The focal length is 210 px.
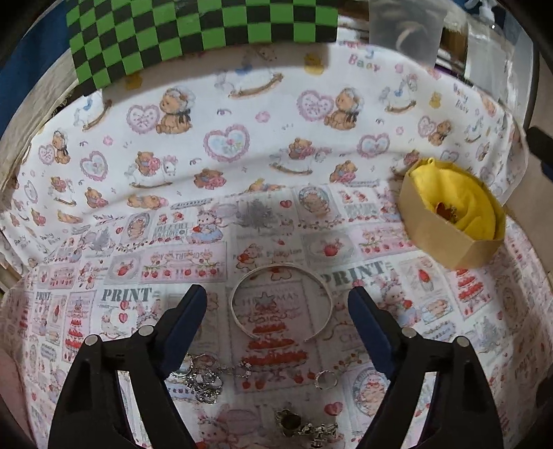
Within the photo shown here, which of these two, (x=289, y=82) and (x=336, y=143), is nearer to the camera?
(x=289, y=82)

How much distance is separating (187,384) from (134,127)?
0.615ft

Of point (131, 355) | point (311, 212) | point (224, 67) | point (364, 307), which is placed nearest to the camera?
point (131, 355)

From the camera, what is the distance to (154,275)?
145mm

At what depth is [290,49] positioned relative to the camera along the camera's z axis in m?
0.11

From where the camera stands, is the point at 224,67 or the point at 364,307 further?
the point at 224,67

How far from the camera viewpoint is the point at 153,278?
143 mm

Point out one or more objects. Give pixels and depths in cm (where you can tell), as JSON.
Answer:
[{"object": "thin silver bangle", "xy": [282, 301]}, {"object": "printed cloth", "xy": [242, 155], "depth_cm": 16.7}, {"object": "small ring", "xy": [326, 379]}, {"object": "octagonal cardboard box", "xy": [446, 238], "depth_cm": 13.1}]

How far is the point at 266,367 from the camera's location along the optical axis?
109mm

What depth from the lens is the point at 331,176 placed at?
0.670ft

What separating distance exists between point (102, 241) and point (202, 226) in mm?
126

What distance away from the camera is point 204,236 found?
0.17m

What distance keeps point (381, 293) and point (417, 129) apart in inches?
6.63

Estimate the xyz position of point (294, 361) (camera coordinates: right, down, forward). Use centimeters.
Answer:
(1.2, 7.9, 11.1)

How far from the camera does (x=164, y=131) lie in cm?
13.6

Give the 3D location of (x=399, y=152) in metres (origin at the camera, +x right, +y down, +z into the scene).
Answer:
(0.130, -0.082, 0.185)

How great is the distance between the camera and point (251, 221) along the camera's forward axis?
0.18 m

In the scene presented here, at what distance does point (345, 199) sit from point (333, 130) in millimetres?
68
